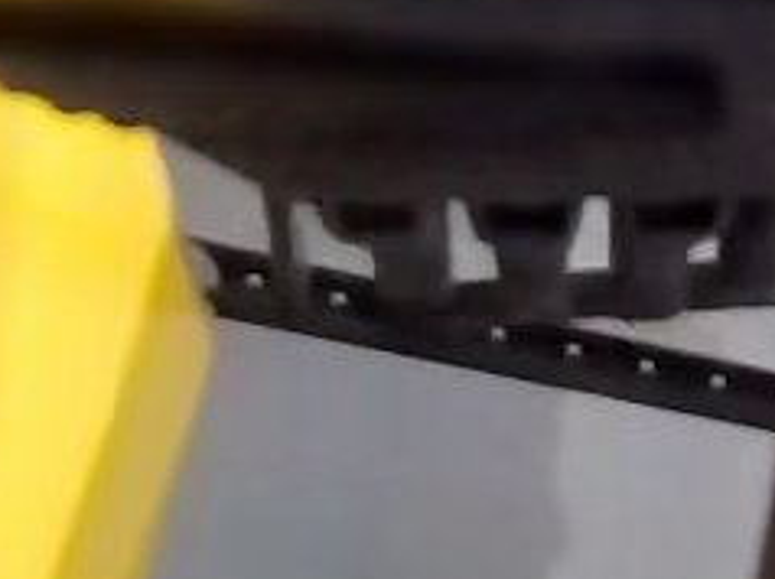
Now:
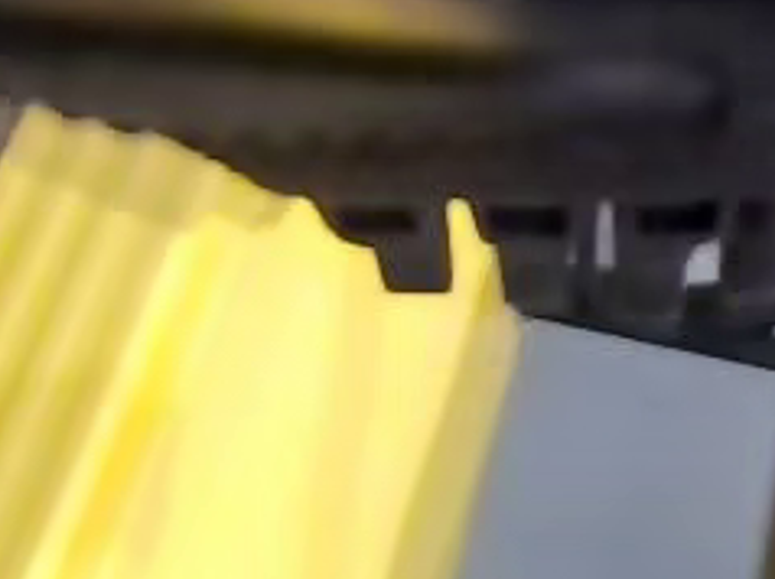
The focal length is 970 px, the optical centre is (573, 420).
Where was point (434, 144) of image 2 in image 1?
on the gripper
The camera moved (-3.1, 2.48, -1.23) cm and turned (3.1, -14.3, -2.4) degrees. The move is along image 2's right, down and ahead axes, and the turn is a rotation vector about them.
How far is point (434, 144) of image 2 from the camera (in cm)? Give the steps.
Same point in image 1: it moves with the camera, so can't triangulate
Depth ~ 5.8 cm
